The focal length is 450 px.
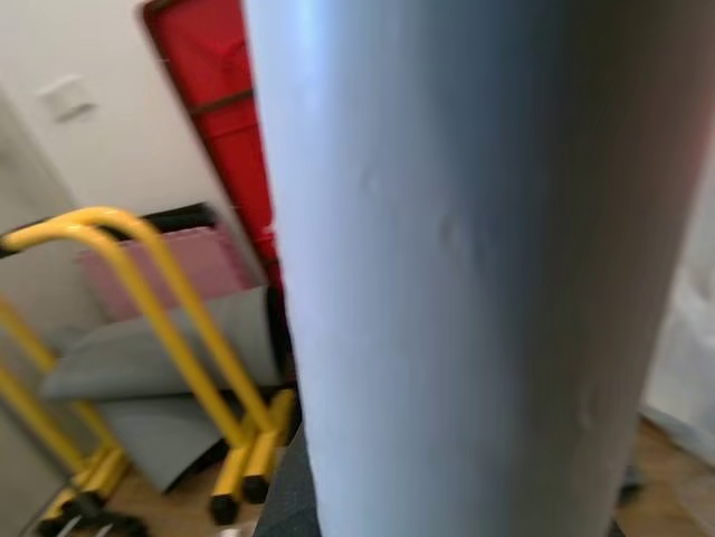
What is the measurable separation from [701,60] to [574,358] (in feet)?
0.142

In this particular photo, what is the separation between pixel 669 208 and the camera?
64 millimetres

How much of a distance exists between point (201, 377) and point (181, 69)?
62.9 cm

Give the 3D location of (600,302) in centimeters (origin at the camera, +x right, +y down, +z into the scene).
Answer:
(3.6, 0.6, 6.5)

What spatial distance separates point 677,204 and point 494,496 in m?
0.054

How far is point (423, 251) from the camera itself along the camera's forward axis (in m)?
0.062

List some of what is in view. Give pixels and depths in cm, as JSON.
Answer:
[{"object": "broom handle", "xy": [469, 269], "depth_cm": 6.1}]

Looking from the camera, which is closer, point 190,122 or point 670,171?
point 670,171

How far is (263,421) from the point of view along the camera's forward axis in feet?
3.335

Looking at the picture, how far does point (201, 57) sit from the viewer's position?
0.875m

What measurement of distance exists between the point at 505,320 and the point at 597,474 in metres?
0.040

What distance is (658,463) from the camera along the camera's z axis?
2.556 ft

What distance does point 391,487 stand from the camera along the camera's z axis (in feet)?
0.252

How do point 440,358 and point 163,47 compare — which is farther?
point 163,47

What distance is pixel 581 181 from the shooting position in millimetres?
58

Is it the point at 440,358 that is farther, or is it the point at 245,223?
the point at 245,223

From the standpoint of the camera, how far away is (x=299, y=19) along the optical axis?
1.99 inches

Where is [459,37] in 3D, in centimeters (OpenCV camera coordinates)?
(1.1, -2.5, 4.9)
